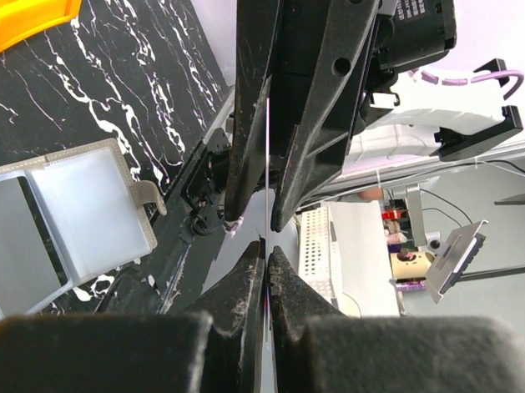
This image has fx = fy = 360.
<question>Is the grey card located right or left of the gripper in the camera view?
1. left
2. right</question>
<answer>1</answer>
<question>Which way in the frame, right or left, does the wallet need to be nudged to align with the gripper?
1. right
2. left</question>
<answer>1</answer>
<question>Will moving the gripper forward by 20 centimeters overshoot the wallet at the fingertips?
1. Yes
2. No</question>
<answer>1</answer>
<question>Moving the gripper 6.4 centimeters ahead, are its fingertips carried past the grey card?
1. No
2. Yes</question>
<answer>2</answer>
